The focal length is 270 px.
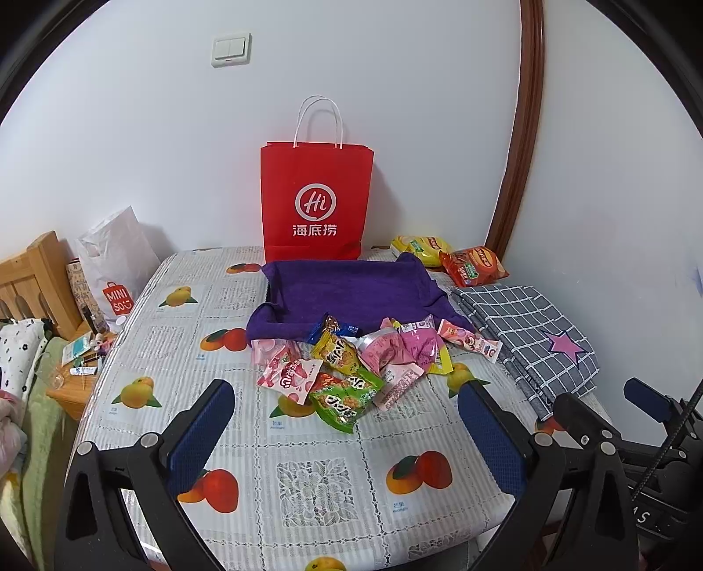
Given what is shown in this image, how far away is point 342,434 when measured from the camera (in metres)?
0.299

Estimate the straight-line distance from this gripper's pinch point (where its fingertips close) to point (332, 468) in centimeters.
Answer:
19.7

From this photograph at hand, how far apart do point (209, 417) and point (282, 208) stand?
51.5cm

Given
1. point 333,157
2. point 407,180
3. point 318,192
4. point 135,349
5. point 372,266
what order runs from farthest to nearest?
point 407,180 > point 372,266 > point 318,192 > point 333,157 > point 135,349

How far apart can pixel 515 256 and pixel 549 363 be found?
481 mm

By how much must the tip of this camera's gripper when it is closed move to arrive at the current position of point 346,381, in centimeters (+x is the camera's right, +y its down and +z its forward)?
(0.1, 5.5, 17.7)

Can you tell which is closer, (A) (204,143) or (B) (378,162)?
(A) (204,143)

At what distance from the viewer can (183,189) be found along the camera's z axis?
548mm

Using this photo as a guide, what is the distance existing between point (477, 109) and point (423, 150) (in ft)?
0.722

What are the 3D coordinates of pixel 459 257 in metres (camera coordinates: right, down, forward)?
(0.278, -0.117, 0.615)

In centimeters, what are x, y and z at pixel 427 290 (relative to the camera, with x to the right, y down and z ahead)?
(16.5, -3.0, 53.3)

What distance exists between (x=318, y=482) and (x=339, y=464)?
0.033 metres

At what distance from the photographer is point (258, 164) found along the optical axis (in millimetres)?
558

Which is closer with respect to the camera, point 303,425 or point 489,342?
point 303,425

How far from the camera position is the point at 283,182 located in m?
0.490

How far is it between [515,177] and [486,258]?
0.303 m

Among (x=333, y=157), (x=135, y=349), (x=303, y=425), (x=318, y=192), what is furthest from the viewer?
(x=318, y=192)

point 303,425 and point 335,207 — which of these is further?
point 335,207

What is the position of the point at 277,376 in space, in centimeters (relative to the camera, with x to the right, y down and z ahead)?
(-9.1, 9.5, 34.3)

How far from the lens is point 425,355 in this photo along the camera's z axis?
0.381m

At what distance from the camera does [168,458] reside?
54 millimetres

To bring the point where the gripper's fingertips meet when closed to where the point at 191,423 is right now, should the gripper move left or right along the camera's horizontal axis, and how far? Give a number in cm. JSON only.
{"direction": "left", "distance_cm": 4.9}

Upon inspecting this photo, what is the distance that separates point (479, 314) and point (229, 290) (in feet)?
1.648

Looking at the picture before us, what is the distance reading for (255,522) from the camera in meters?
0.198

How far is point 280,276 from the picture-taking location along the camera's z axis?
21.43 inches

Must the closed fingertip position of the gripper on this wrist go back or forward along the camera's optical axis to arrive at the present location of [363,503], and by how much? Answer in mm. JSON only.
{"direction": "forward", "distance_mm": 99}

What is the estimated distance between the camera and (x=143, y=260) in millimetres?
531
